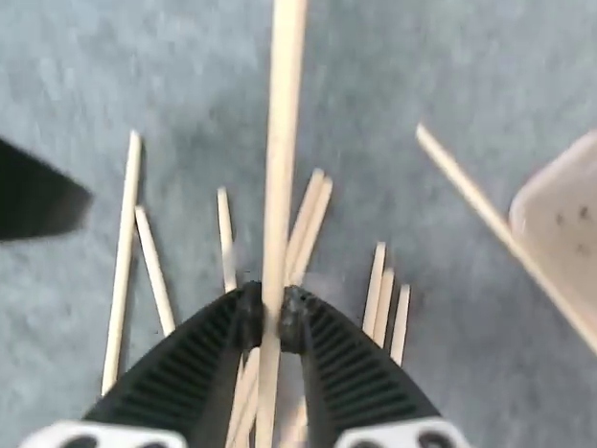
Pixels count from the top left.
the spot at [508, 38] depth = 0.221 m
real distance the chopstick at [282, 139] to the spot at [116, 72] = 0.154 m
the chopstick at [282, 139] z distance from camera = 0.103 m
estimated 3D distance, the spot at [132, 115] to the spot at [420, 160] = 0.144 m
